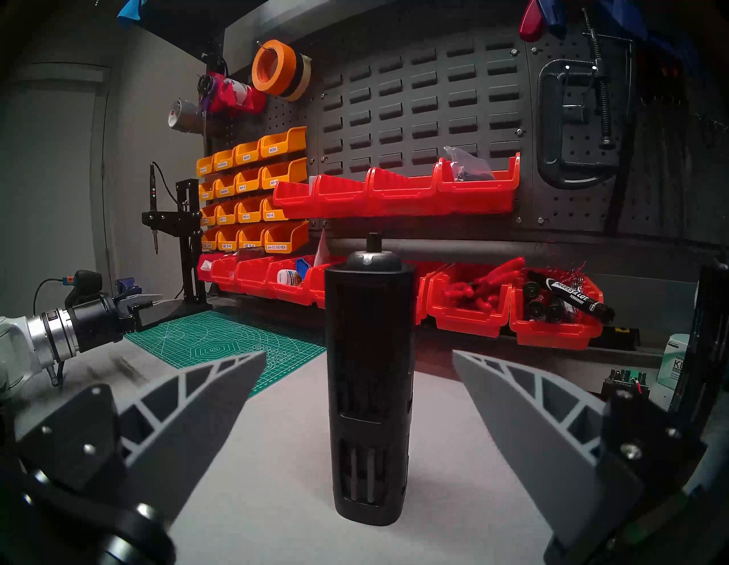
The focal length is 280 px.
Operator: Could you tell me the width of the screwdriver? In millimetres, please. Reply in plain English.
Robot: Roughly 56 mm.
